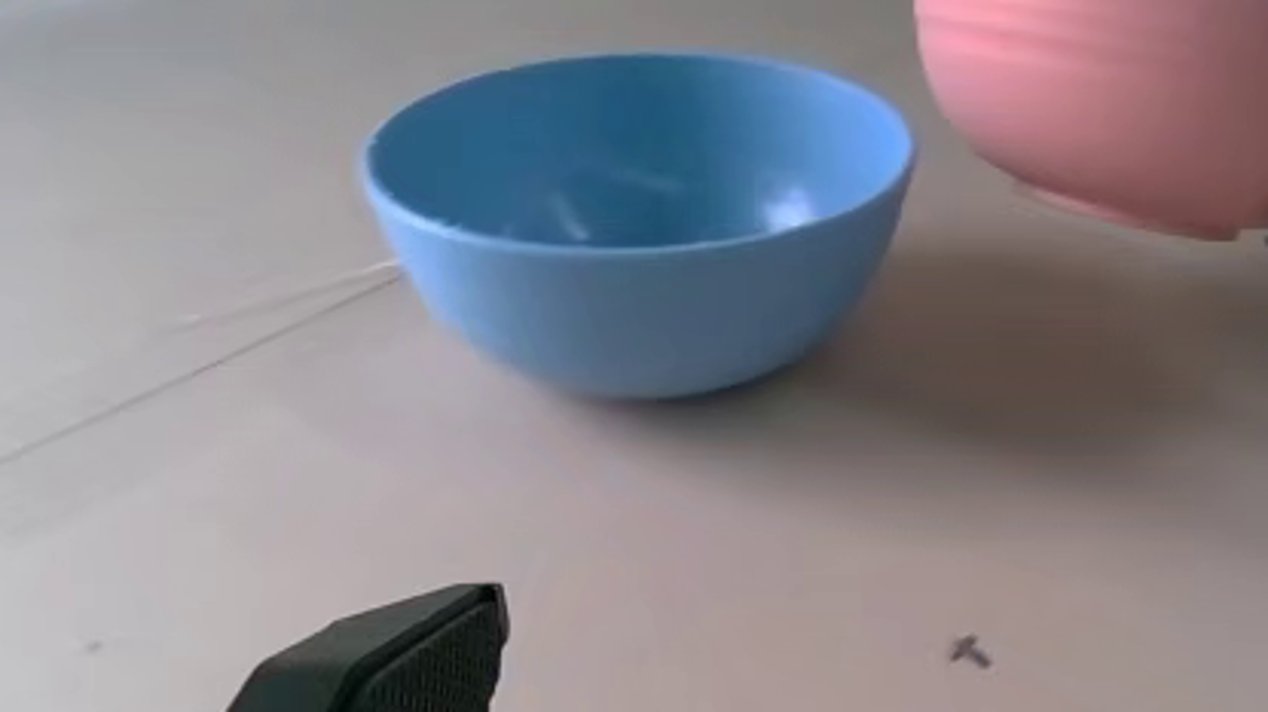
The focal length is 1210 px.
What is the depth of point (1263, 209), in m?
0.282
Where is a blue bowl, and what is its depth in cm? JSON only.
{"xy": [652, 221], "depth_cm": 38.1}
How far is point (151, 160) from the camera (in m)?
0.462
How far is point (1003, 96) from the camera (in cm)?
28.4
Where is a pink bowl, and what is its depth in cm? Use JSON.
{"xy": [1165, 84], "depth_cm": 26.2}
